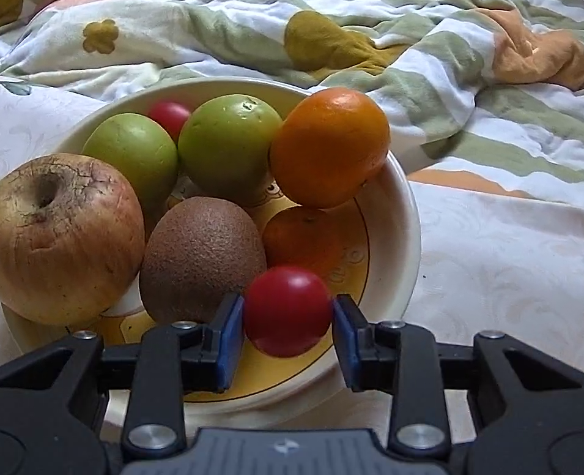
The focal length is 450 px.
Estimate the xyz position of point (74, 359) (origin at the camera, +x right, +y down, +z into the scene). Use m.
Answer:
(-0.042, 0.024, 0.080)

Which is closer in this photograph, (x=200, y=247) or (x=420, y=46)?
(x=200, y=247)

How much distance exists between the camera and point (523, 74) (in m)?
0.60

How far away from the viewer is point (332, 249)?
0.662 ft

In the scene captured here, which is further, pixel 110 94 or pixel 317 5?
pixel 317 5

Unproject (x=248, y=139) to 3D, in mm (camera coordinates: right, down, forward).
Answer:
(-20, -44, 203)

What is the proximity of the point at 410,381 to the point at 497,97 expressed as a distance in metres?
0.63

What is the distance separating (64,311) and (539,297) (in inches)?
8.65

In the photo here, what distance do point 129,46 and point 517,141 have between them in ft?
1.88

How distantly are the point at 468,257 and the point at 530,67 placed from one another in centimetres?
54.0

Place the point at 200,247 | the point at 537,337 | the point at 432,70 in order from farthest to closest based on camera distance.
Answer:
1. the point at 432,70
2. the point at 537,337
3. the point at 200,247

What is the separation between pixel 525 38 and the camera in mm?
626

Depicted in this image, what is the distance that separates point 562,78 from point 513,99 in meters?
0.13

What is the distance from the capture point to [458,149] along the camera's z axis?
1.724ft

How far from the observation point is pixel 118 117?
0.677 ft

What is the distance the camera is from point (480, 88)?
59.0 centimetres

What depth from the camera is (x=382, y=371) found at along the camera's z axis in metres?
0.10

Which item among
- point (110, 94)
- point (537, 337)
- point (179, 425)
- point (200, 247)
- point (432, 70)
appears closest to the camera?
point (179, 425)

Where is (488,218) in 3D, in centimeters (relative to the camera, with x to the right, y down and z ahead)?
(11.4, -0.9, 24.9)

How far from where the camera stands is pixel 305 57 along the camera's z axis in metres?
0.59

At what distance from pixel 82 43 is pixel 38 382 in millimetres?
678

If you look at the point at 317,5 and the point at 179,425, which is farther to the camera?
the point at 317,5

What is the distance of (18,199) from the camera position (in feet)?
0.49
